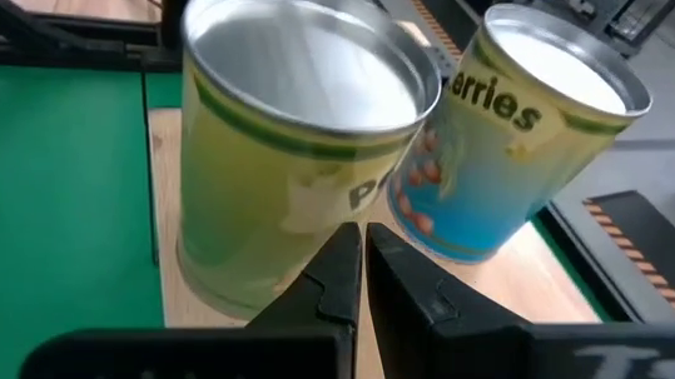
Is point (228, 39) at a shallower depth than point (119, 277)? Yes or no?
Yes.

Looking at this photo, is point (31, 170) farther from the camera than point (654, 90)? Yes or no?
No.

Camera distance of point (227, 100)? (Unit: cm) No need to be exact. Don't use digits.
Nine centimetres.

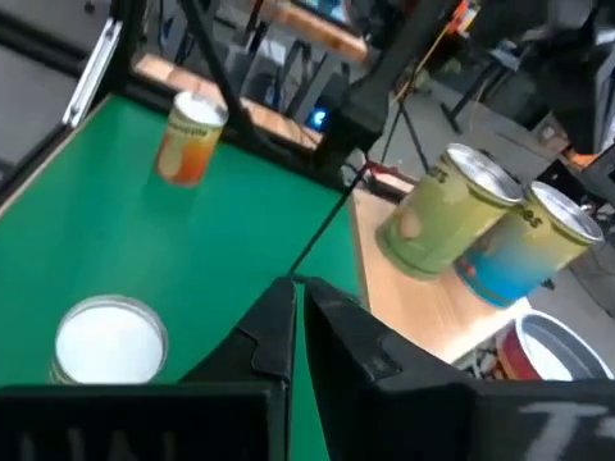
Is point (434, 284) at a shallower depth than point (290, 348)? Yes or no?
No.

Looking at this photo, is point (310, 35) farther from the camera than point (560, 164)? Yes or no?
No.

Camera distance of point (131, 256)? (Unit: cm) No need to be exact. Don't use digits.
Forty-one centimetres.

